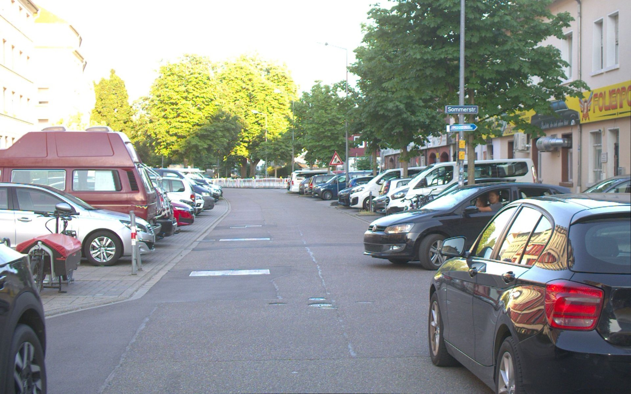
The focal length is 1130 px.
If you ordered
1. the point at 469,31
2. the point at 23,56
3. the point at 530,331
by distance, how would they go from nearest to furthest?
the point at 530,331 → the point at 469,31 → the point at 23,56

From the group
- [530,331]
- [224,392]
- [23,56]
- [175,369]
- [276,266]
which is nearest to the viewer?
[530,331]

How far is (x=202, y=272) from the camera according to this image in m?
18.5

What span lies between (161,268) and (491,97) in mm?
14758

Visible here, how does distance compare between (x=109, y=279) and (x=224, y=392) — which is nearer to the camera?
(x=224, y=392)

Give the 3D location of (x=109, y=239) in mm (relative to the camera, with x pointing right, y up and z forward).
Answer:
(-3592, -817, 19801)

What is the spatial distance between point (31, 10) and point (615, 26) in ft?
173

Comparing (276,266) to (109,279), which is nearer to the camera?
(109,279)

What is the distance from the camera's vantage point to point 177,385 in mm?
8320

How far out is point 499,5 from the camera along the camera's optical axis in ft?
97.3

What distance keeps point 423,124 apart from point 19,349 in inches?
1549

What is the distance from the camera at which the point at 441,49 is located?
29718 millimetres

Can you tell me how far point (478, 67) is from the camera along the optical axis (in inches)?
1230

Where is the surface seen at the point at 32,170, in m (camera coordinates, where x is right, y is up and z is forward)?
(-5.58, 0.44, 22.31)

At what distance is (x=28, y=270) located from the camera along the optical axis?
21.6 feet

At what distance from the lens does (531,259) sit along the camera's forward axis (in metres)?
5.97

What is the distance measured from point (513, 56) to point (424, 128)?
16.7m

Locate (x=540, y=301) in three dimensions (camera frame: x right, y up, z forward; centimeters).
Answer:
(118, -56, 584)

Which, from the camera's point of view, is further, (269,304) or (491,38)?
(491,38)

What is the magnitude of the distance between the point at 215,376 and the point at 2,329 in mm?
2954

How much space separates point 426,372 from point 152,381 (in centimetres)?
213

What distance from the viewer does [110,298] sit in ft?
47.4

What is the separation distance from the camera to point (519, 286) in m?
6.14
